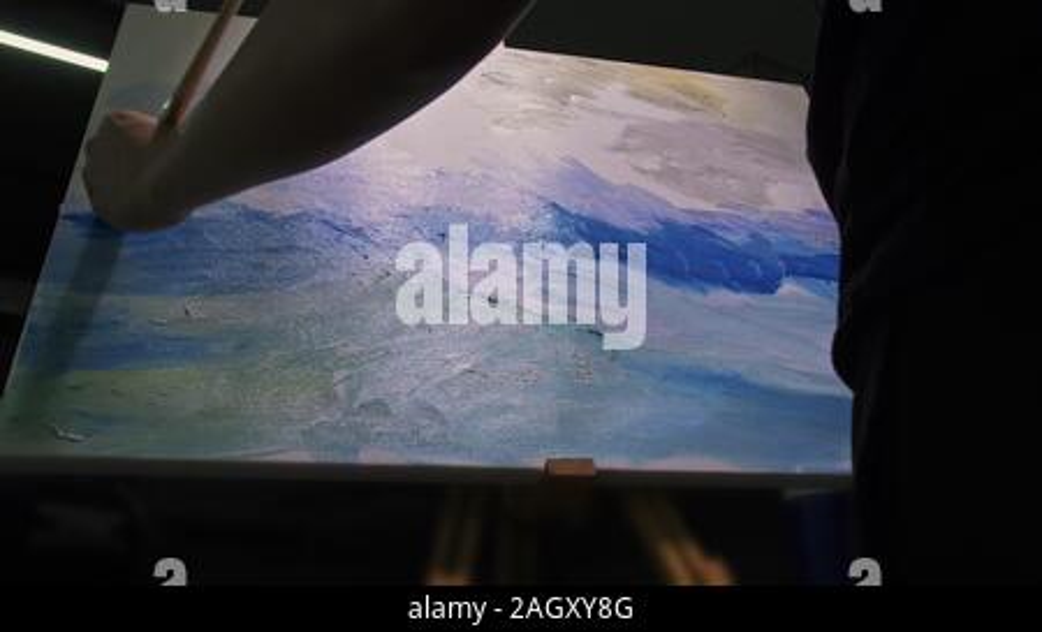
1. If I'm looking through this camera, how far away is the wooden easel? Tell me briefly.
Somewhere near 36.9 inches.
